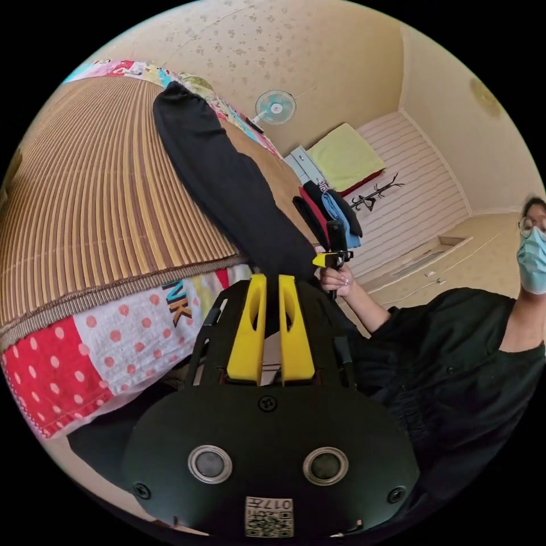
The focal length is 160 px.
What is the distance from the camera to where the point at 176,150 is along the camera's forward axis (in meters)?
0.221

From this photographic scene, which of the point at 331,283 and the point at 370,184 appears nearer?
the point at 331,283

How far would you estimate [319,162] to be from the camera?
2143 millimetres

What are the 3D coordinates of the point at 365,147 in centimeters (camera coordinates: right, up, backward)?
(139.4, 203.9, -174.1)

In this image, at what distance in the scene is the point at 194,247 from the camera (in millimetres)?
208

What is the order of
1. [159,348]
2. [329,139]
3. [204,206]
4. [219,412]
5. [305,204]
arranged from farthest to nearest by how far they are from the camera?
[329,139]
[305,204]
[204,206]
[159,348]
[219,412]

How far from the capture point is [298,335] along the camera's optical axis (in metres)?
0.077

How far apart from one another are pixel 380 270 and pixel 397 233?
0.779m

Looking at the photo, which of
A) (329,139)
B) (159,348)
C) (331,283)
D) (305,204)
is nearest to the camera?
(159,348)

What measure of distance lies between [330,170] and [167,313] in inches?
111.83

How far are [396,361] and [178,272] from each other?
1.710 feet

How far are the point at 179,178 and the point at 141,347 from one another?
0.280 m

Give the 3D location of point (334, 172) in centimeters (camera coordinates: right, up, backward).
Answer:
(94.6, 169.2, -213.1)

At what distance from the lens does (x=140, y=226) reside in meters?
0.150

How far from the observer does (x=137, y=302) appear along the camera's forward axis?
4.94 inches

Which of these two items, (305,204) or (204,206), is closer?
(204,206)

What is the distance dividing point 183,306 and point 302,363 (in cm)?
16.7

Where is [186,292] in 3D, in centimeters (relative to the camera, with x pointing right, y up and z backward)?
(-11.0, -1.7, -18.3)

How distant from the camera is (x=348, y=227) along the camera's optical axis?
2.636 feet

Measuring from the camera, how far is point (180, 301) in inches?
6.79

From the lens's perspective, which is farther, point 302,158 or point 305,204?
point 302,158

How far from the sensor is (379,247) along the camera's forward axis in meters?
2.620

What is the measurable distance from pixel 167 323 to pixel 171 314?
0.012m
